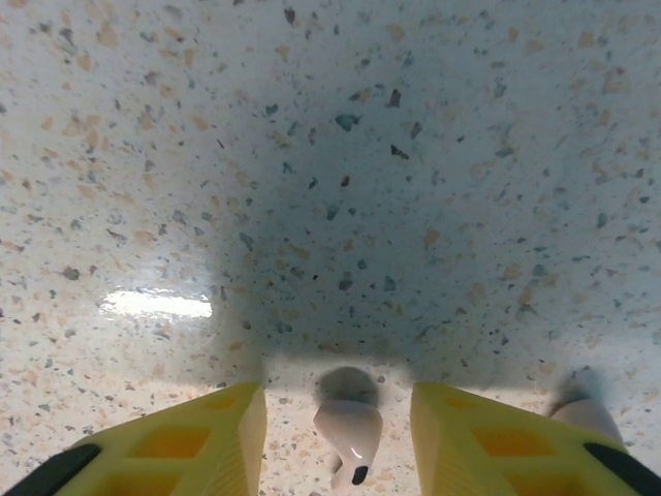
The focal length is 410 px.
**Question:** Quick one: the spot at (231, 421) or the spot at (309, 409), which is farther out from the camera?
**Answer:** Looks like the spot at (309, 409).

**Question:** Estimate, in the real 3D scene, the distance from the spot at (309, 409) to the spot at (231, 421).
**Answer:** Best guess: 36 mm.

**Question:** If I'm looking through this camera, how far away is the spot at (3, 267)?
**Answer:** The depth is 92 mm.

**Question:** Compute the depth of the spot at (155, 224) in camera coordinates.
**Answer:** Roughly 87 mm from the viewpoint.

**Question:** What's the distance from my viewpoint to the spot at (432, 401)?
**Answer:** Roughly 79 mm.

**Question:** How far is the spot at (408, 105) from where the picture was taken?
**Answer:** Around 77 mm.

